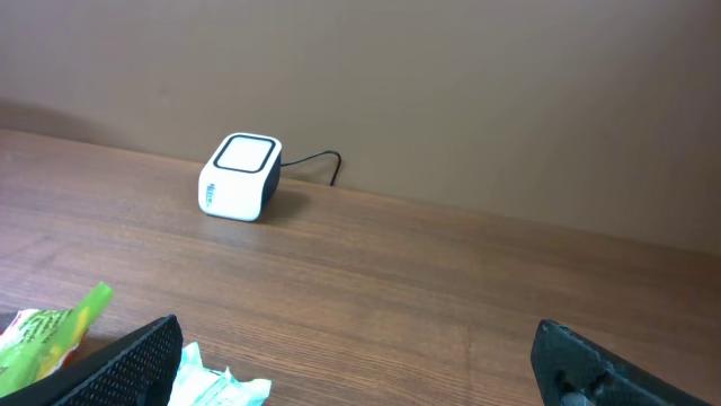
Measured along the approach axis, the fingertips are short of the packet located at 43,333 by 5 in.
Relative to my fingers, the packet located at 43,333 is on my left.
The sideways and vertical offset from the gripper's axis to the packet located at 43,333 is 9 in to the left and 5 in down.
